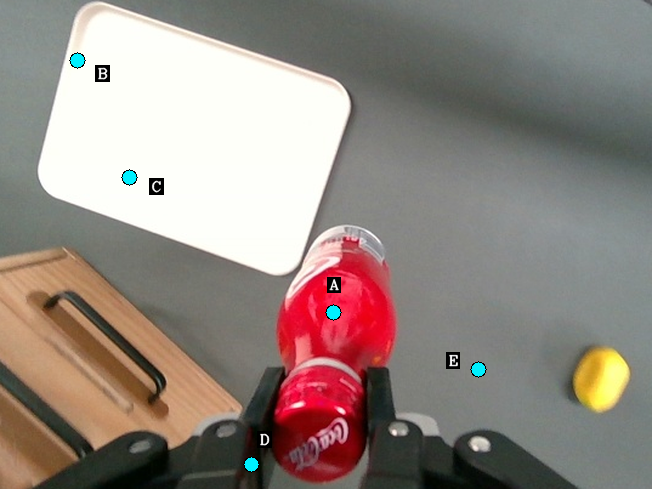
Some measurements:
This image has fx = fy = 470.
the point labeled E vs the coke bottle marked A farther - the point labeled E
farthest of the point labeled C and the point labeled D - the point labeled C
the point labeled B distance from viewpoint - 63.2 centimetres
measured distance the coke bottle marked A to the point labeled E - 52.8 centimetres
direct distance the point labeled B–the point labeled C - 17.0 centimetres
